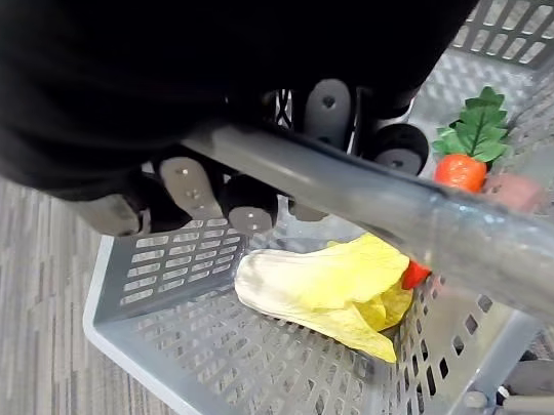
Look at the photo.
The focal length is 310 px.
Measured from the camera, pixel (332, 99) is 3in away.
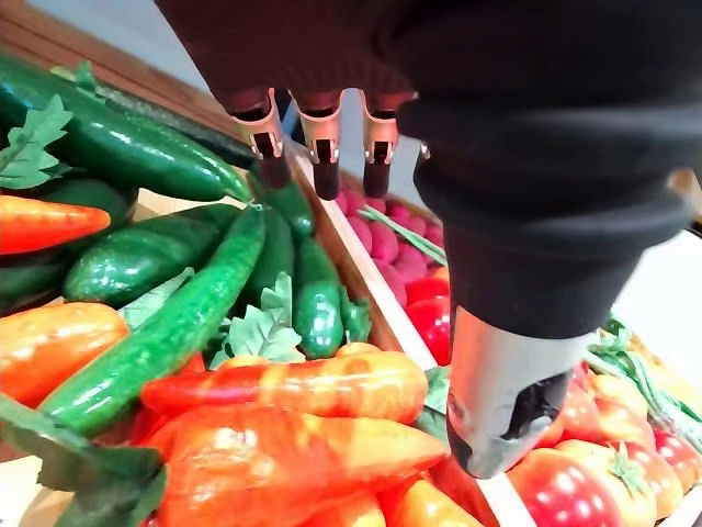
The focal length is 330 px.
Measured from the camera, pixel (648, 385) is 13in away.
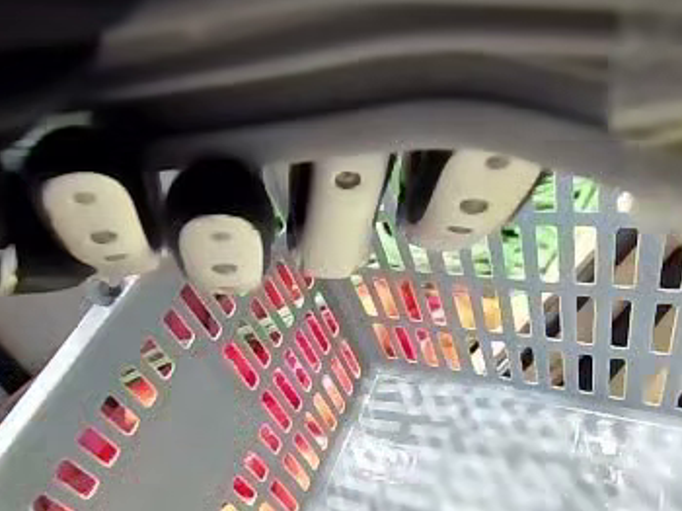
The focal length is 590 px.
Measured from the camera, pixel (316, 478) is 13in away.
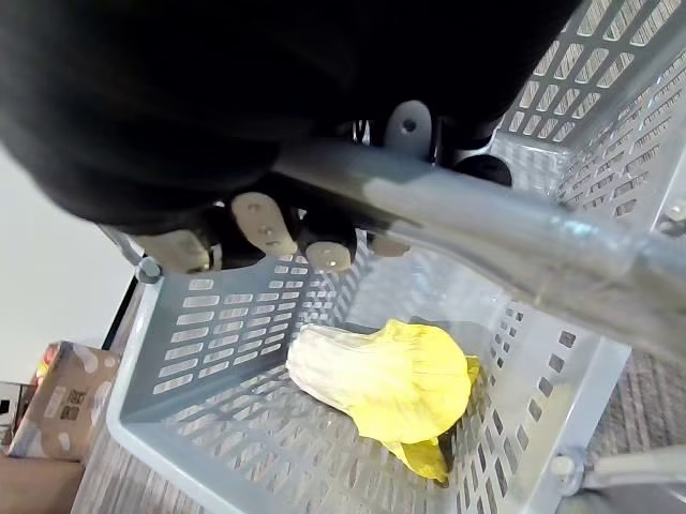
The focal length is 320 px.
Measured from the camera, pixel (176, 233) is 3in away.
